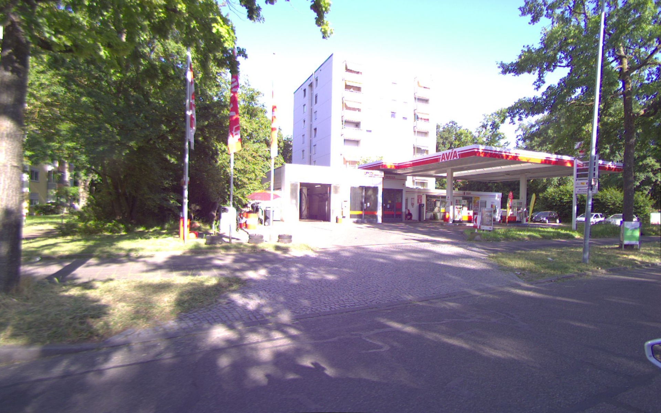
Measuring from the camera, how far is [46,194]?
4180cm

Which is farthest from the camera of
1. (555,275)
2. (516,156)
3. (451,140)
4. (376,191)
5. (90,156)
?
(451,140)

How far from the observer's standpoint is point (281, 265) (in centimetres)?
904

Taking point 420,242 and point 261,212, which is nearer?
point 420,242

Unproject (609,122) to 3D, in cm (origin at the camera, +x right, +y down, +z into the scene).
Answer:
(1347, -407, 1652)

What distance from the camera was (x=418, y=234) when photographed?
18.4 meters

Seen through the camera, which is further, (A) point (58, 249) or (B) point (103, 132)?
(B) point (103, 132)

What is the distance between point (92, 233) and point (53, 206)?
35579mm

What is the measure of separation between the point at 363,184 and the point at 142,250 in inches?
826

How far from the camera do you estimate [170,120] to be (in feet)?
51.1

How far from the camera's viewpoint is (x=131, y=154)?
14293 millimetres

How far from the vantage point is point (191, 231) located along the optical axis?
1388 cm

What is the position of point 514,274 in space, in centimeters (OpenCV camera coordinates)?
(488, 170, 910)

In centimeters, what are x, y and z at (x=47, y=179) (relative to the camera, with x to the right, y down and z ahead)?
(-3683, -364, 4377)

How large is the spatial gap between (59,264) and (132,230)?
8.73m

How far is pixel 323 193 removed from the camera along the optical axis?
106 ft

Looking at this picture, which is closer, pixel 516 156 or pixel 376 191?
pixel 516 156

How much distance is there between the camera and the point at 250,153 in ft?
71.6

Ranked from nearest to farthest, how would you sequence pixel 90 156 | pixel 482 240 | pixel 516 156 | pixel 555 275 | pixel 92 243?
pixel 555 275 → pixel 92 243 → pixel 90 156 → pixel 482 240 → pixel 516 156

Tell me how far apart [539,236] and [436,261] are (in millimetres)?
12662

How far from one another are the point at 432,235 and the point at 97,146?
613 inches

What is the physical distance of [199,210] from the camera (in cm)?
2184

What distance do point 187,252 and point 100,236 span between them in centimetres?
457
